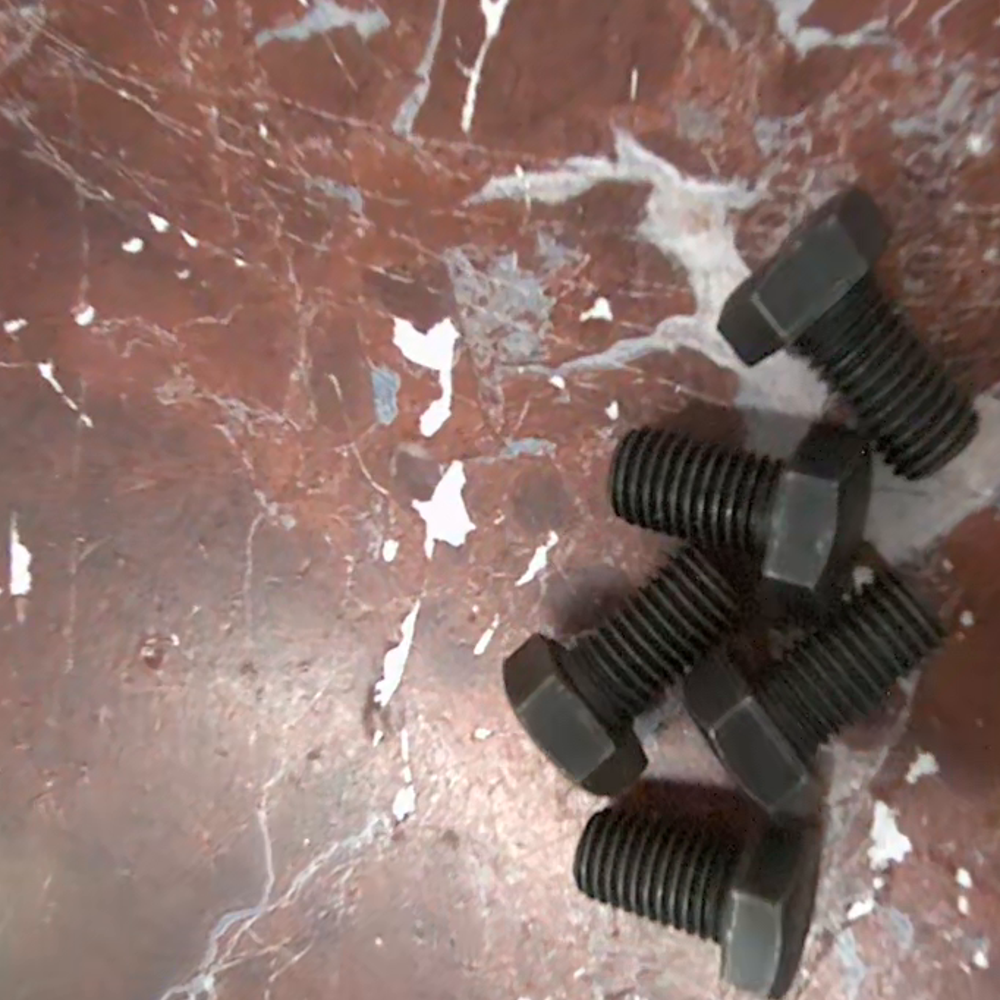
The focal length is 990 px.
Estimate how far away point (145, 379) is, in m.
0.167
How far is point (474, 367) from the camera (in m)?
0.154
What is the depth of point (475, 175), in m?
0.149
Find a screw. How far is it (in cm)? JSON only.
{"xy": [728, 499], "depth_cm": 13.3}
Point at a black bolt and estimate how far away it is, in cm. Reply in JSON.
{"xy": [807, 304], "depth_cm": 12.0}
